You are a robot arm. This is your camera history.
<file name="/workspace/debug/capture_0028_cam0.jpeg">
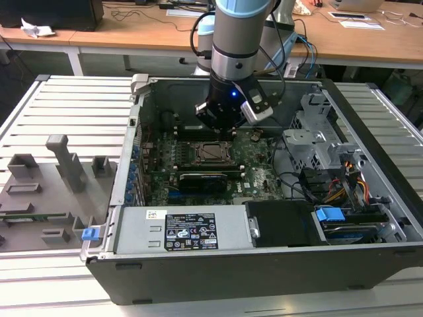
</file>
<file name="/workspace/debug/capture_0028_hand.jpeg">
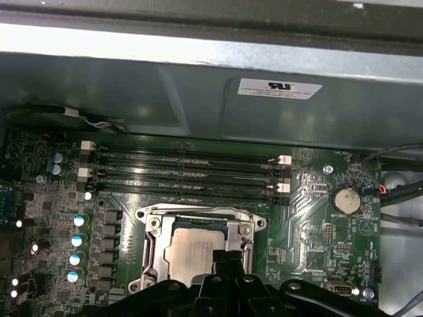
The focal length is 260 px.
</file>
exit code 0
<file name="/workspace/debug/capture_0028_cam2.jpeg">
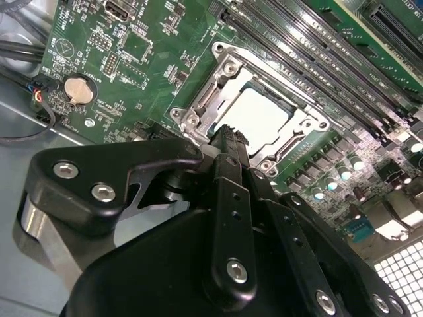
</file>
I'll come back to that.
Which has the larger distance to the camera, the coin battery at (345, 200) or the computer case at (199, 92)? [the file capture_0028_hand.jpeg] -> The coin battery
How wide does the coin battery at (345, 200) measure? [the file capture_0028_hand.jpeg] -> 0.023 m
